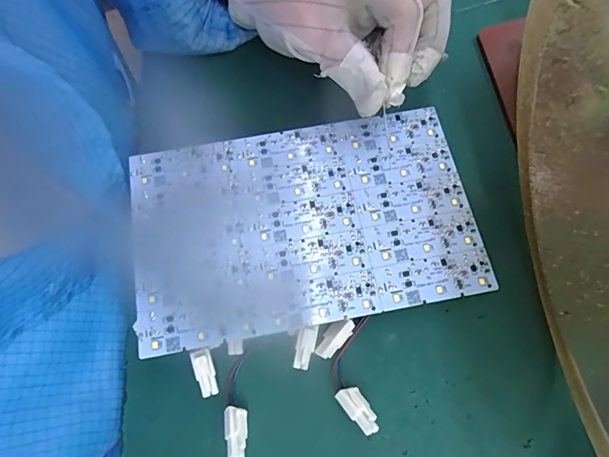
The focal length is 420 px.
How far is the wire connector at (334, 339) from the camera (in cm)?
22.9
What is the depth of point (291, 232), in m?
0.239
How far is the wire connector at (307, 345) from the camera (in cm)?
22.6
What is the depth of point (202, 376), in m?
0.223
